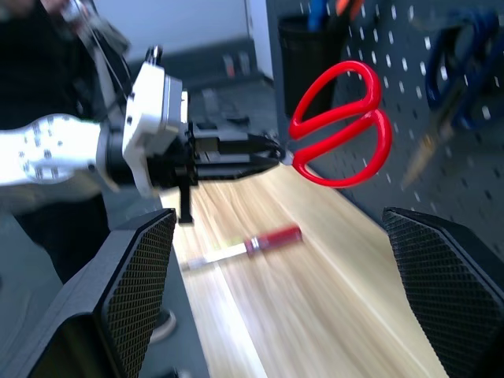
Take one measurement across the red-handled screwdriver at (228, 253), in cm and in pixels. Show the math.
Physical size: about 17.7 cm
Endpoints: (181, 269), (300, 231)
Size in pixels = sqrt((300 - 181)^2 + (269 - 231)^2) = 125 px
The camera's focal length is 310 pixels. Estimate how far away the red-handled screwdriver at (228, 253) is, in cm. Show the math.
Distance = focal length * physical size / size in pixels = 310 * 17.7 / 125 = 43.9 cm
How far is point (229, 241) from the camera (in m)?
0.471
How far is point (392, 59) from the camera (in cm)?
31.4
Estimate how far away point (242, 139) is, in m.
0.257
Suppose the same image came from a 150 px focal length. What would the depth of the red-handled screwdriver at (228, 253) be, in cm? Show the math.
Distance = focal length * physical size / size in pixels = 150 * 17.7 / 125 = 21.2 cm
